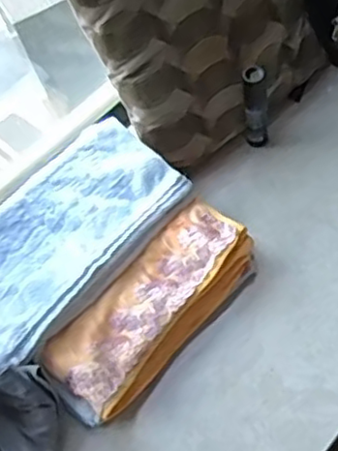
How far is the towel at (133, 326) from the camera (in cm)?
96.1
